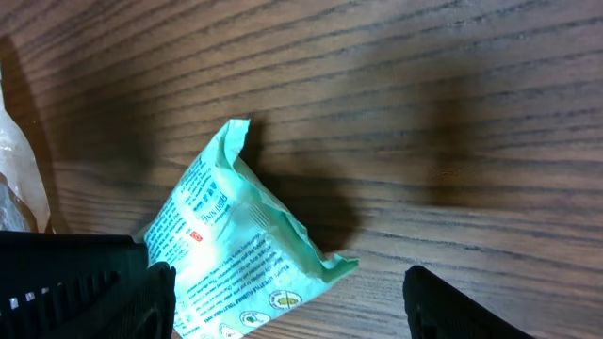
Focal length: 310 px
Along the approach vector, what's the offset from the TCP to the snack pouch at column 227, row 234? approx. 25 millimetres
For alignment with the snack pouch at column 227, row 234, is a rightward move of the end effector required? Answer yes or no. no
